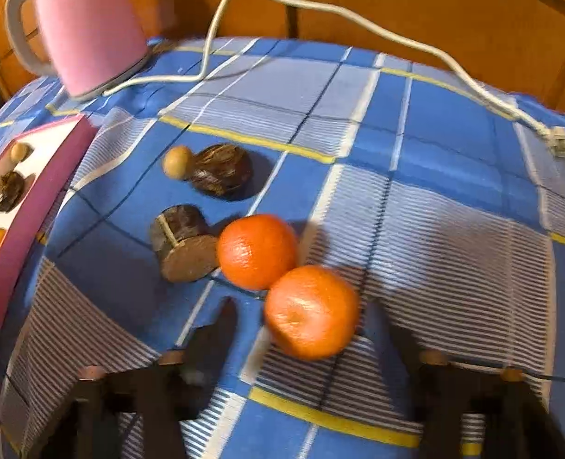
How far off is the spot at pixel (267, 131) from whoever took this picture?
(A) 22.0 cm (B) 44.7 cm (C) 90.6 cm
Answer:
A
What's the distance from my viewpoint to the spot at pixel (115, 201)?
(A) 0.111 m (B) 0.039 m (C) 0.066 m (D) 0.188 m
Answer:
D
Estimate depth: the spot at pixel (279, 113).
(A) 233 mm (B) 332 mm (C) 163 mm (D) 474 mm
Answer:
A
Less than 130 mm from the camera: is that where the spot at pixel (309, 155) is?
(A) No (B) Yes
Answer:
A
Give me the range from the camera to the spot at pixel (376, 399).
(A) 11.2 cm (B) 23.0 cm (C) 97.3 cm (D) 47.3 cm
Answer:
A
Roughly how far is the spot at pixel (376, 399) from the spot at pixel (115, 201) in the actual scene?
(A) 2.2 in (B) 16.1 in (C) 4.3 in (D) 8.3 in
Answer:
D
